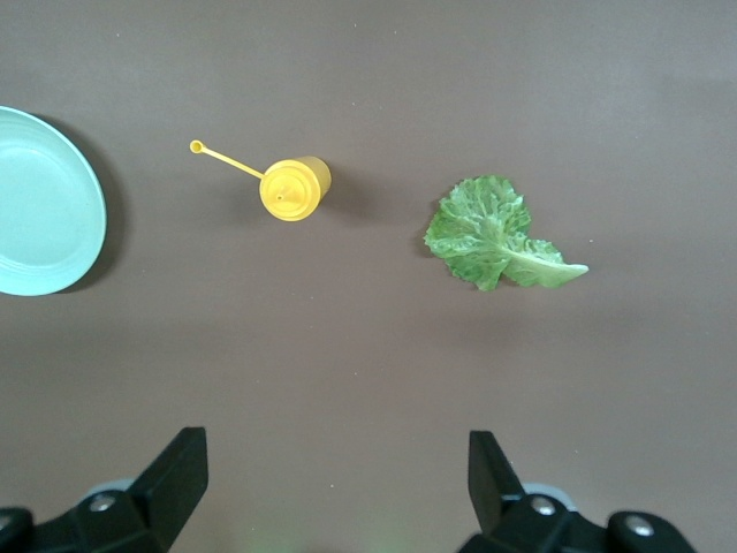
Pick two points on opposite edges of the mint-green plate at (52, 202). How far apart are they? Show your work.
Real size ≈ 17.6 cm
Edges: (52, 128), (52, 292)
Apparent size = 292 − 128 = 164 px
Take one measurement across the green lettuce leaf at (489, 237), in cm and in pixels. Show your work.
Real size ≈ 13.9 cm
Edges: (449, 193), (532, 284)
Apparent size = √((532 − 449)² + (284 − 193)²) = 123 px
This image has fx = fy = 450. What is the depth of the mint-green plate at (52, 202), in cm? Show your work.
Depth = focal length × real size / apparent size = 450 × 17.6 / 164 = 48.3 cm
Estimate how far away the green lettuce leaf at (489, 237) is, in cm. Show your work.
Depth = focal length × real size / apparent size = 450 × 13.9 / 123 = 50.9 cm
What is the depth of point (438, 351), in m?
0.542
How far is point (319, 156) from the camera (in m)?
0.476
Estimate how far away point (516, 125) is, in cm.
46.9
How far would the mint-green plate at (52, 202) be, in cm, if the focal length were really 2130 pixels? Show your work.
Depth = focal length × real size / apparent size = 2130 × 17.6 / 164 = 228.6 cm
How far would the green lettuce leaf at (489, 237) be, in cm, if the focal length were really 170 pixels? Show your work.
Depth = focal length × real size / apparent size = 170 × 13.9 / 123 = 19.2 cm
